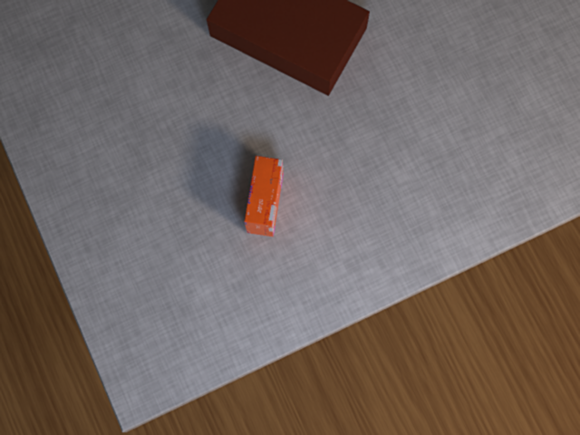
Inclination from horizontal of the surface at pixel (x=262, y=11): 0 degrees
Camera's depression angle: 77 degrees
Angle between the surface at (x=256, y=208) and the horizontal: 0 degrees
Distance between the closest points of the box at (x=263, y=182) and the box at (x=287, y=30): 120mm
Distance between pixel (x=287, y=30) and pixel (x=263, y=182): 206mm
